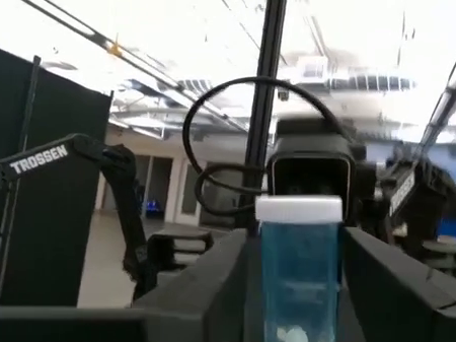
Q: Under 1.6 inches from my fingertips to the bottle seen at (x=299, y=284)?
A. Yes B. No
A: A
